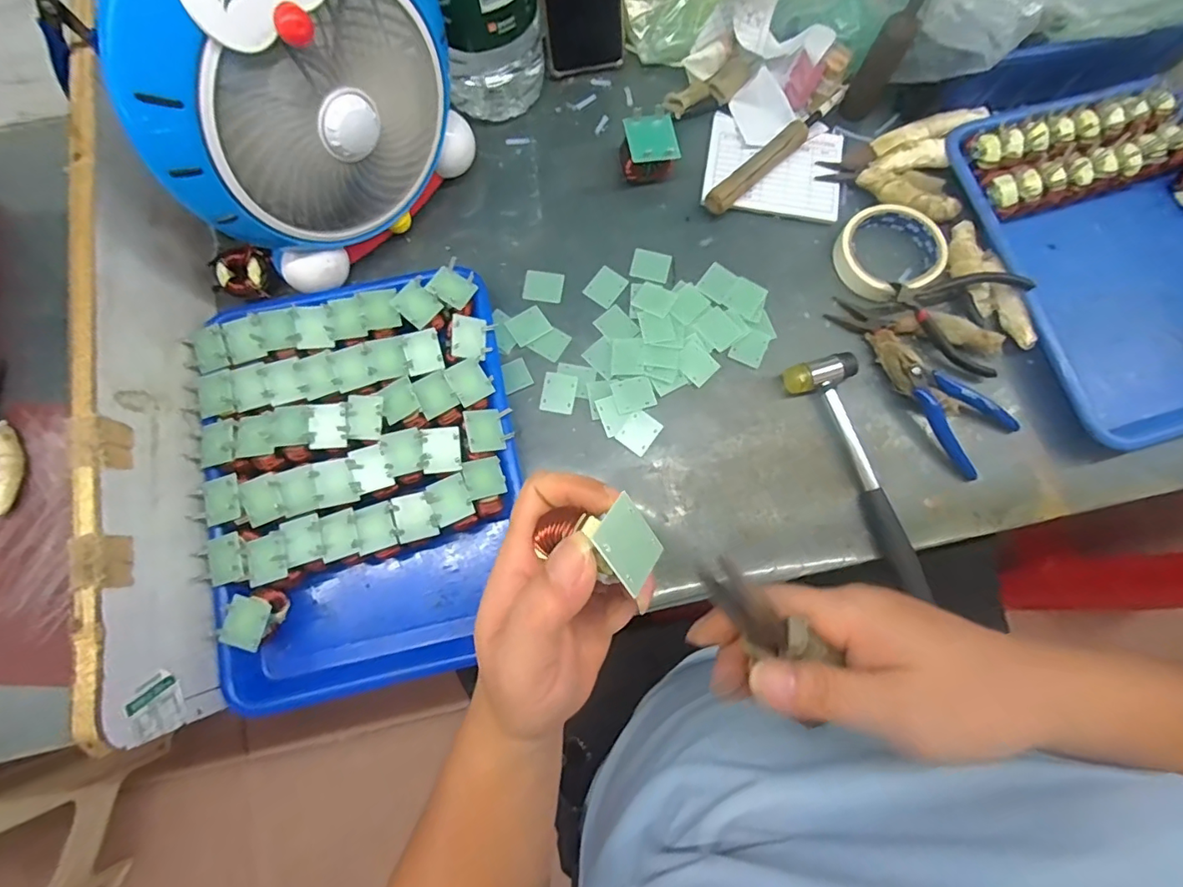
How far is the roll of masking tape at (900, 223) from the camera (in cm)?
49.6
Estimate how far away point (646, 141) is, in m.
0.486
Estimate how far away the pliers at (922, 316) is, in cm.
47.3
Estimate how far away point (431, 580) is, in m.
0.413
